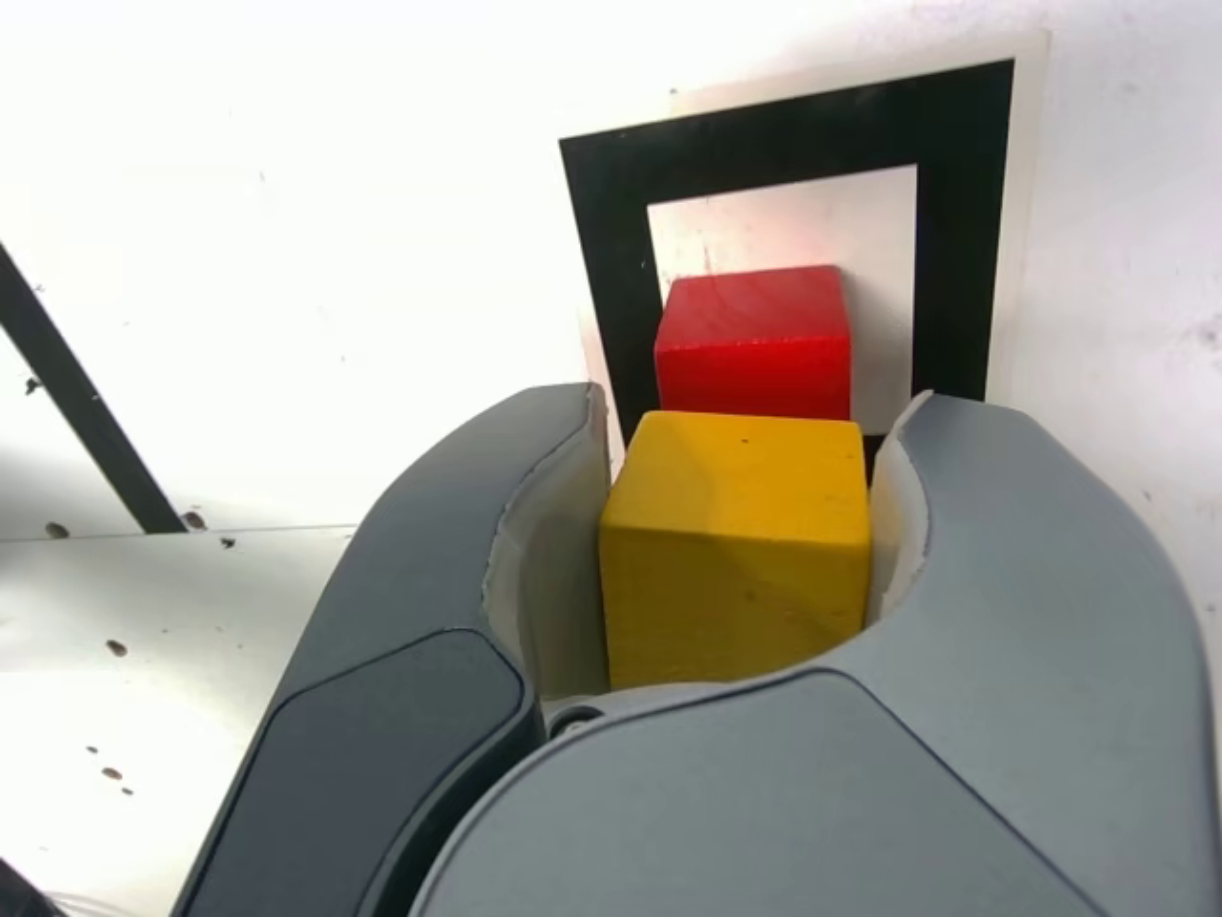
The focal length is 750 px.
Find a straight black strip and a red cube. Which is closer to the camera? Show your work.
Straight black strip: pixel (27, 323), depth ≈ 23.1 cm
Red cube: pixel (753, 342), depth ≈ 15.0 cm
Depths: 15.0 < 23.1
Answer: red cube
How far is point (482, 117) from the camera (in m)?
0.17
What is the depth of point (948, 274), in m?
0.18
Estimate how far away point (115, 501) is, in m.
0.27
